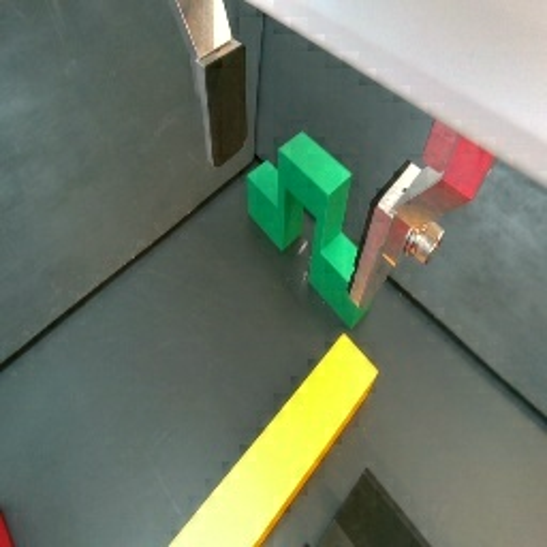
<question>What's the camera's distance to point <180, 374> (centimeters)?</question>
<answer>That's 30.7 cm.</answer>
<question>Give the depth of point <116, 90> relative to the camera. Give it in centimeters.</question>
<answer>It's about 33.7 cm away.</answer>
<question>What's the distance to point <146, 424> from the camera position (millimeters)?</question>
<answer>The camera is 287 mm from point <146, 424>.</answer>
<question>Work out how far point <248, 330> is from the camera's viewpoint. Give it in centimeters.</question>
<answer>About 33.0 cm from the camera.</answer>
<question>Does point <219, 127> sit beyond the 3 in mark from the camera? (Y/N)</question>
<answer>Y.</answer>
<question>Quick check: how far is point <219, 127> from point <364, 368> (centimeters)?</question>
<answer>Roughly 19.7 cm.</answer>
